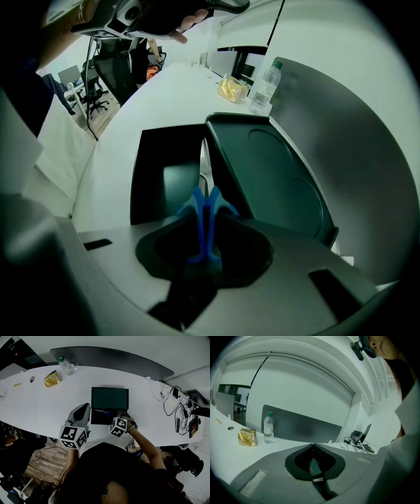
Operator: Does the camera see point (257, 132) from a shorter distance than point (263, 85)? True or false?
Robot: True
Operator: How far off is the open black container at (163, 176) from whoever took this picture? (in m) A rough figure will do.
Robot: 0.16
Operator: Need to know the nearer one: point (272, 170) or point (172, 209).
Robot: point (272, 170)
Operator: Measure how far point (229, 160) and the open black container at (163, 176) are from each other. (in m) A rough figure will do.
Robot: 0.11
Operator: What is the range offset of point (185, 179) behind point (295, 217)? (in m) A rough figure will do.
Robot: 0.08
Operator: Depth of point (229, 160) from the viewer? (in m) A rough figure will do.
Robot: 0.11
